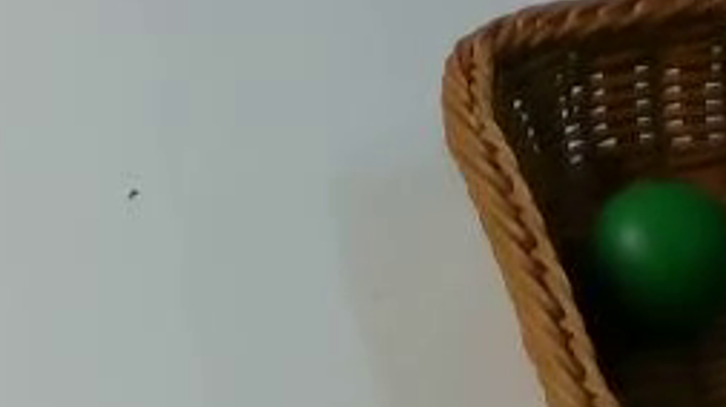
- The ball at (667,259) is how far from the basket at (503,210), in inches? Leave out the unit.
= 2.0
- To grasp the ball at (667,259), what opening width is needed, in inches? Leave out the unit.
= 1.7
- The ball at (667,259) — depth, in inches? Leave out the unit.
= 19.2
